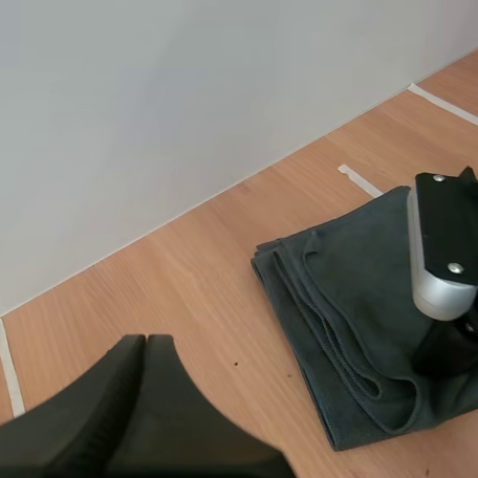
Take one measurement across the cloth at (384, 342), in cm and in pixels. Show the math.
Actual size ≈ 20.3 cm
Edge pixels: (332, 222), (422, 428)
Size in the image = √((422 − 332)² + (428 − 222)²) = 225 px
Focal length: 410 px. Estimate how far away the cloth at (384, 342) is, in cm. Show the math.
Depth = focal length × actual size / size in the image = 410 × 20.3 / 225 = 37.0 cm
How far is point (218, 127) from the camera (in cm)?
43.7
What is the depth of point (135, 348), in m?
0.111
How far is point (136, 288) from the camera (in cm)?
45.7
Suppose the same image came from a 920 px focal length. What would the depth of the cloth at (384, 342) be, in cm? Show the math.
Depth = focal length × actual size / size in the image = 920 × 20.3 / 225 = 83.0 cm
